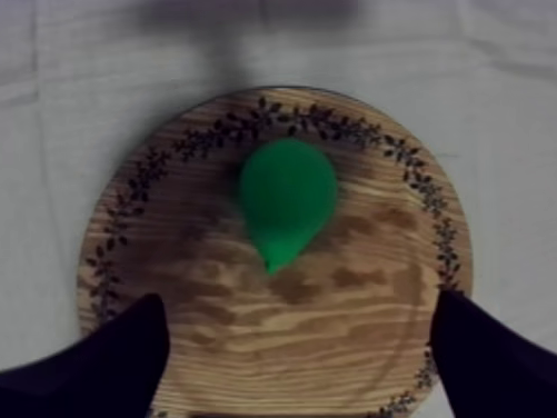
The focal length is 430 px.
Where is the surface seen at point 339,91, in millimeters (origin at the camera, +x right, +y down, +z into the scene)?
(43, -85, 302)

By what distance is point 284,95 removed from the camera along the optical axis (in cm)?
28.8

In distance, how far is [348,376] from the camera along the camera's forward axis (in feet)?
1.077

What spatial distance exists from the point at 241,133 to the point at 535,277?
0.976 ft

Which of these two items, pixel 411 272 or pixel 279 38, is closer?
pixel 279 38

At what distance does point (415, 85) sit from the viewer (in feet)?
1.018

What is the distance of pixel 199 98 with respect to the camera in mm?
286

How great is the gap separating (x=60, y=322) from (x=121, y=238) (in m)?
0.085

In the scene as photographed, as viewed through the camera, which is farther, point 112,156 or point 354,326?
point 354,326

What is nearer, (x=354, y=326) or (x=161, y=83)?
(x=161, y=83)

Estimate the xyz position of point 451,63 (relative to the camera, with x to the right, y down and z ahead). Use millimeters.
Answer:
(137, -117, 312)

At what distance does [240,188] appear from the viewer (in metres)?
0.264

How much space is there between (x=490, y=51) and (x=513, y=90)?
0.130ft

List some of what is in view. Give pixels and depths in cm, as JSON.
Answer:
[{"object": "pear", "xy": [287, 200], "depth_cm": 25.2}]

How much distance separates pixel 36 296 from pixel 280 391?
0.665ft

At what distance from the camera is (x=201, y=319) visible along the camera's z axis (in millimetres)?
306

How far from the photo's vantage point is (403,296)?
32.8cm

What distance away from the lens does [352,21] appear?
0.296m
